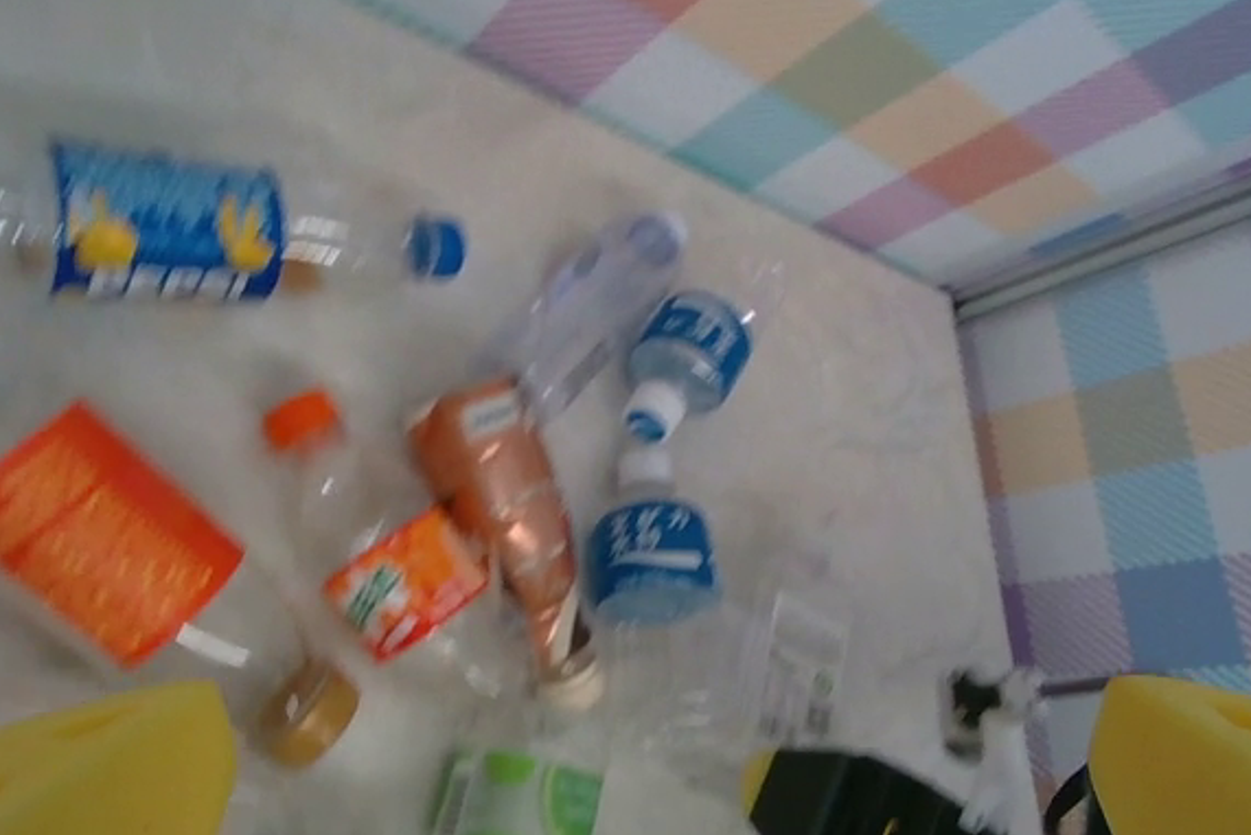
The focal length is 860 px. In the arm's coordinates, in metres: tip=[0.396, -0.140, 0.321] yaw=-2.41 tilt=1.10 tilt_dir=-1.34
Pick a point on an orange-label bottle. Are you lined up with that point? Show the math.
Orange-label bottle: pixel (75, 516)
Going straight down, the gripper lands at: (53, 778)
Gap right in the picture: about -0.024 m (measured in the arm's xy plane; from this camera angle, the point appears right of the landing spot)
Gap up in the picture: about 0.073 m
Picture right, in the arm's axes = (cos(yaw), sin(yaw)) = (cos(-2.41), sin(-2.41)) = (-0.744, -0.668)
Picture up, in the arm's axes = (-sin(yaw), cos(yaw)) = (0.668, -0.744)
Move = gap right * picture right + gap up * picture up = -0.024 * (-0.744, -0.668) + 0.073 * (0.668, -0.744) = (0.067, -0.038) m
Goal = tip + move = (0.396, -0.140) + (0.067, -0.038) = (0.463, -0.178) m
Distance to move = sqrt(0.067^2 + (-0.038)^2) = 0.077 m
Lined up (within 0.02 m)? 0.077 >= 0.02, so no
